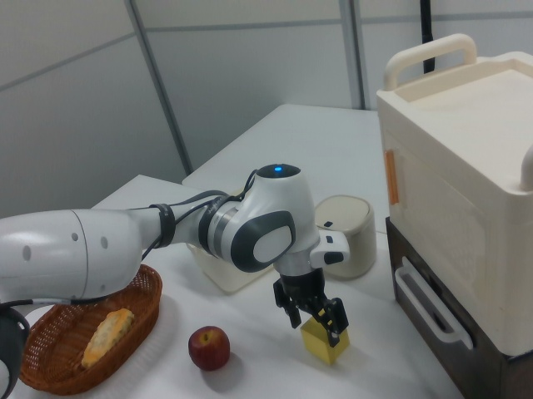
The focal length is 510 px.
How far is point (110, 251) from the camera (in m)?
0.582
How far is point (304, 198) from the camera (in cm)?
77.5
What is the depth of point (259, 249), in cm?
72.8
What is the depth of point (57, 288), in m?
0.559
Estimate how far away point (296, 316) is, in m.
0.960
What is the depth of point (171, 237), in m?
0.775
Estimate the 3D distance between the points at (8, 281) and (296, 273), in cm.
43.4
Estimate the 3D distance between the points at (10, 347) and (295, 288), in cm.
46.1
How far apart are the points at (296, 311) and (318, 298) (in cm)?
11.2
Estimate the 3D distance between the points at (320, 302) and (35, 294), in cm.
47.2
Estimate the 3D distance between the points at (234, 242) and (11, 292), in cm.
29.5
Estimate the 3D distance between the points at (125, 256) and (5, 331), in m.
0.147
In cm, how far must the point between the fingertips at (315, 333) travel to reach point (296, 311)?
5.4
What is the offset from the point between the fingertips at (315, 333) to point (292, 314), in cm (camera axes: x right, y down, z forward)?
-4.1, -3.3, 1.2
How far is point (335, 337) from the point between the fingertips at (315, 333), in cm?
6.1
